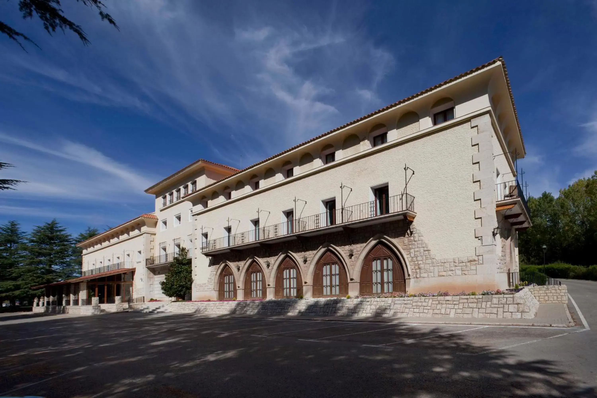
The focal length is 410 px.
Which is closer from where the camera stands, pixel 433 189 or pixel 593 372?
pixel 593 372

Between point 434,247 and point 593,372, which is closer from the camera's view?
point 593,372

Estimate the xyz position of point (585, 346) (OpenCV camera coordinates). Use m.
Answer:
(5.37, 2.76, 7.62)

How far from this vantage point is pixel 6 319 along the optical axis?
110 ft

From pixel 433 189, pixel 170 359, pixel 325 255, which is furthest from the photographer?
pixel 325 255

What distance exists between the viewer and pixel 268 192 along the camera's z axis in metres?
25.3

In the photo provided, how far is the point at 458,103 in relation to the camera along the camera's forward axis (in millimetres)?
16703

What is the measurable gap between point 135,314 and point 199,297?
4.51 m

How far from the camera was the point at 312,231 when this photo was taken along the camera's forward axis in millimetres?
20750

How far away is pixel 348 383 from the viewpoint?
5.62 metres

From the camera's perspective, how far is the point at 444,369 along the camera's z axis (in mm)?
6082

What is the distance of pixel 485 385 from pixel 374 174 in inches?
572

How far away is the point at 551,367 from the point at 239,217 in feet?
74.6

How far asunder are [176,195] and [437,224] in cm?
2759

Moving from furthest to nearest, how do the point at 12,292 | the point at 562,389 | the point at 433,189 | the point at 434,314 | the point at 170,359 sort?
the point at 12,292, the point at 433,189, the point at 434,314, the point at 170,359, the point at 562,389

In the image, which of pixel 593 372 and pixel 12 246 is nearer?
pixel 593 372

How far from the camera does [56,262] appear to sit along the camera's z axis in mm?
53500

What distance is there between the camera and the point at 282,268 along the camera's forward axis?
2370 cm

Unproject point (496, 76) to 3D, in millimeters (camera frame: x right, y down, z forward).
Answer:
(7573, -4707, 15578)

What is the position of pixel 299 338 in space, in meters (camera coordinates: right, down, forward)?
(0.02, 3.61, 10.52)

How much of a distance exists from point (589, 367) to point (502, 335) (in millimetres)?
3300

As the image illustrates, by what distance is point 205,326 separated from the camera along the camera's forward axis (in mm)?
15750

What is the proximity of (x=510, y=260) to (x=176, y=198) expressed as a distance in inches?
1132
